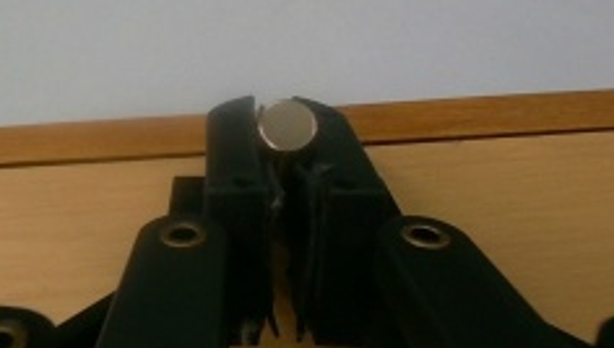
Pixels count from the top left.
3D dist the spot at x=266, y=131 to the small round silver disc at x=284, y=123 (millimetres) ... 3
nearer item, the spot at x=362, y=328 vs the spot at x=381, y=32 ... spot at x=362, y=328
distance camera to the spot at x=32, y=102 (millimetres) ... 201
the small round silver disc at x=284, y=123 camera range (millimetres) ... 92
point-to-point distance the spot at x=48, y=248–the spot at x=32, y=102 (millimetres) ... 134
